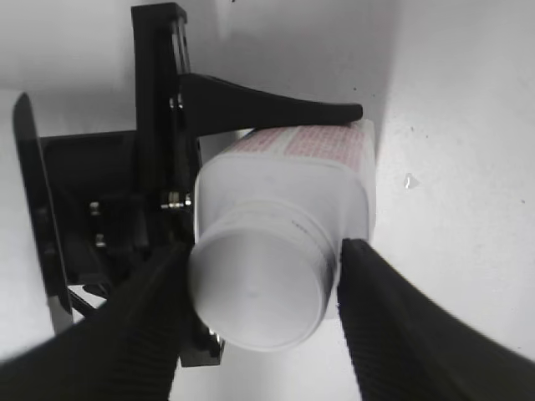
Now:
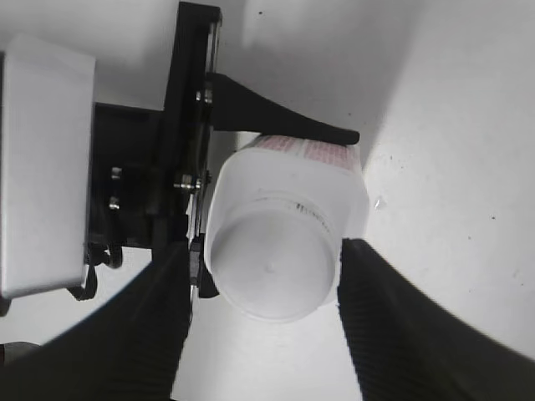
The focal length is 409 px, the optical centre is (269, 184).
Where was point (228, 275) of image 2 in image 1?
[211, 305]
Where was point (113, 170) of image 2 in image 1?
[91, 205]
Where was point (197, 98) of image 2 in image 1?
[171, 106]
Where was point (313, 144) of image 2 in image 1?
[302, 133]
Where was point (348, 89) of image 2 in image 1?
[345, 61]
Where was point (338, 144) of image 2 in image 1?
[338, 124]
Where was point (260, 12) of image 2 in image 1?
[232, 1]
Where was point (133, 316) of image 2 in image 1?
on the gripper
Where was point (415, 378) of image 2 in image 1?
on the gripper
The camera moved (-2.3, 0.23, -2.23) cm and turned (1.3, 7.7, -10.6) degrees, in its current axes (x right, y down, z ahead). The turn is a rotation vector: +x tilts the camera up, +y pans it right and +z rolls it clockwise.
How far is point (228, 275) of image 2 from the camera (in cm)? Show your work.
Match in image 1: (211, 305)
Lens distortion: small
Without the rotation = (211, 305) rotated by (-1.3, -7.7, 10.6) degrees = (130, 301)
Disparity in x = 130 − 228 = -98 px
Pixels from centre = 130 − 269 = -139 px
Depth = (focal length × move right − pixels from centre × move ahead) ÷ disparity = (409 × (-2.3) − (-139) × (-2.23)) ÷ (-98) = (-940.7 − 309.97) ÷ (-98) = -1250.67 ÷ (-98) = 12.8 cm
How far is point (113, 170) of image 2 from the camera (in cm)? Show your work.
Match in image 1: (91, 205)
Lens distortion: small
Without the rotation = (91, 205) rotated by (-1.3, -7.7, 10.6) degrees = (19, 175)
Disparity in x = 19 − 113 = -94 px
Pixels from centre = 19 − 269 = -250 px
Depth = (focal length × move right − pixels from centre × move ahead) ÷ disparity = (409 × (-2.3) − (-250) × (-2.23)) ÷ (-94) = (-940.7 − 557.5) ÷ (-94) = -1498.2 ÷ (-94) = 15.9 cm
